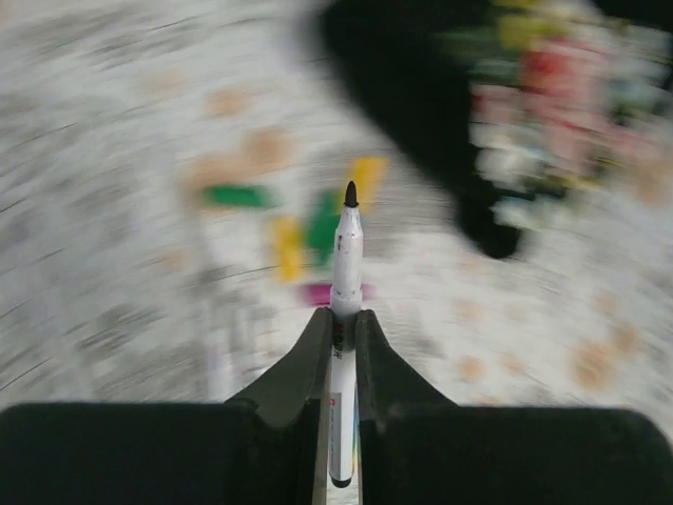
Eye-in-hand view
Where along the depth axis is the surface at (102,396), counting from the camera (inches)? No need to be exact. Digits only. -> 10
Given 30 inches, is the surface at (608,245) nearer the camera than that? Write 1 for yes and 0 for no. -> 1
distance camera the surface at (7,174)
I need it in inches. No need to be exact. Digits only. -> 10
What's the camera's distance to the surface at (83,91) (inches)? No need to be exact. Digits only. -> 10
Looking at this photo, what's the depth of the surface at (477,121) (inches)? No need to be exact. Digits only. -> 11
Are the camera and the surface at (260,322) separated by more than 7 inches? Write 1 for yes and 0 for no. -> 1
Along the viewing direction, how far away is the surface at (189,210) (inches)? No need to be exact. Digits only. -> 11
